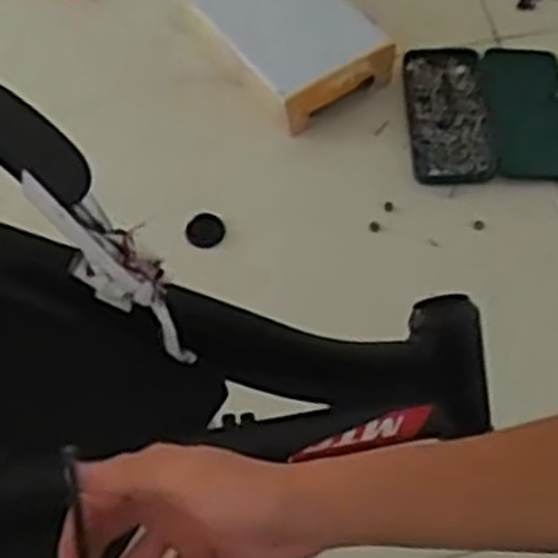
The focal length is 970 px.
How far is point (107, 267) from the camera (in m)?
0.64
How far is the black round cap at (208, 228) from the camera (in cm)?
138.5
